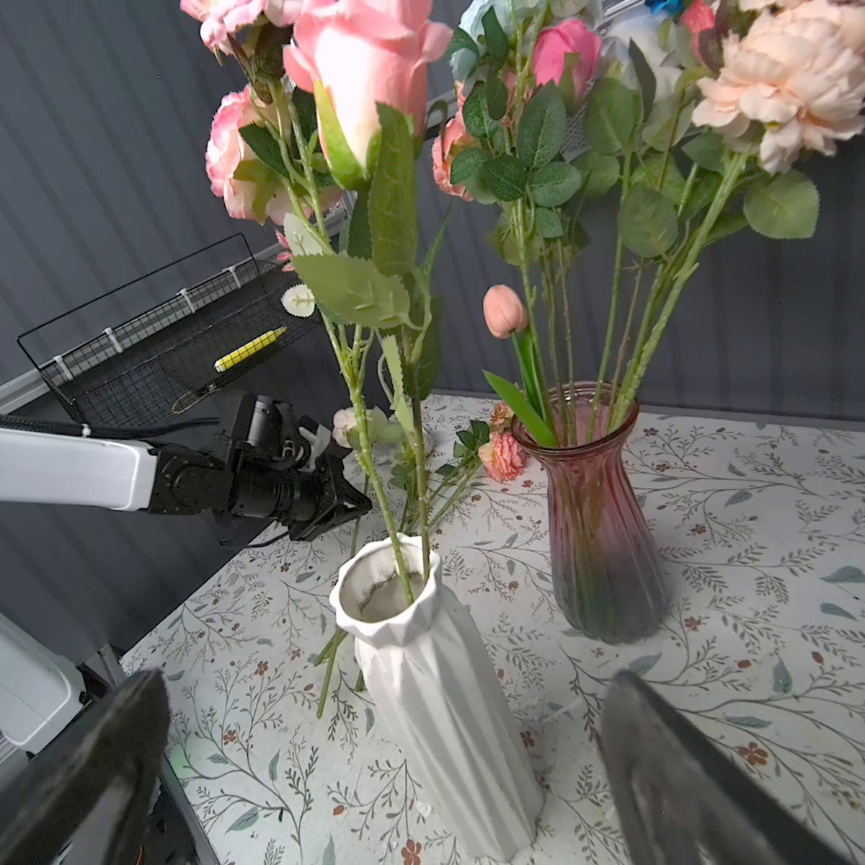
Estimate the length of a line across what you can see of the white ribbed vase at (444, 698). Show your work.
Physical size ≈ 7.4 cm
Edges: (386, 725), (496, 675)
Size in pixels = √((496 − 386)² + (725 − 675)²) = 121 px
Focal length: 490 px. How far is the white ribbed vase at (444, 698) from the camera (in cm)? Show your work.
Distance = focal length × physical size ÷ size in pixels = 490 × 7.4 ÷ 121 = 30.0 cm
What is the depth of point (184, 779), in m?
0.51
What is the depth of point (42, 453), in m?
0.40
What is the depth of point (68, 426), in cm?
43.3
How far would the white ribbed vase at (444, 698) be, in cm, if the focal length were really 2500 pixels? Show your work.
Distance = focal length × physical size ÷ size in pixels = 2500 × 7.4 ÷ 121 = 152.9 cm
